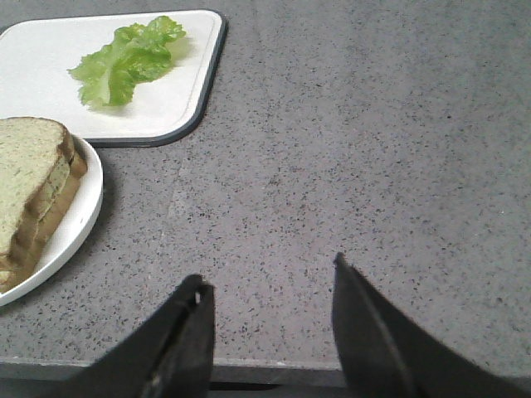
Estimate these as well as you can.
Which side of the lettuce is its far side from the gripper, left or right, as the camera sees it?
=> left
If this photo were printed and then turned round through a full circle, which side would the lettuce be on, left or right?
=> left
